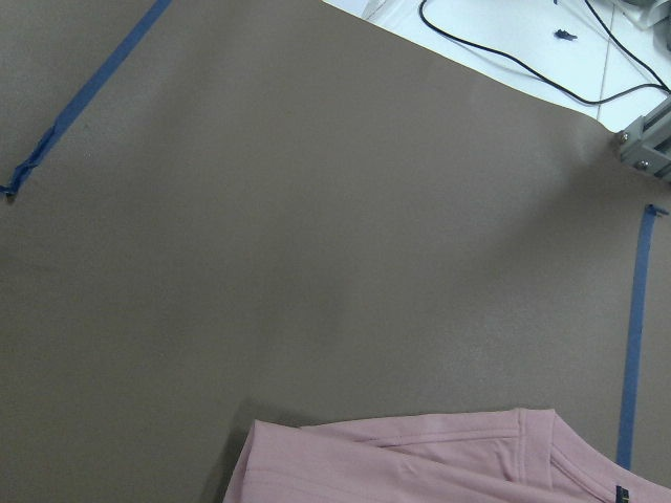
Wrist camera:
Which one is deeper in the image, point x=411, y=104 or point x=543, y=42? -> Point x=543, y=42
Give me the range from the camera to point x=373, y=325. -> 11.6 in
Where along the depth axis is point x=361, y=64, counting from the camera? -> 14.8 in
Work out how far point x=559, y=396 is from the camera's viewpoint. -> 11.8 in
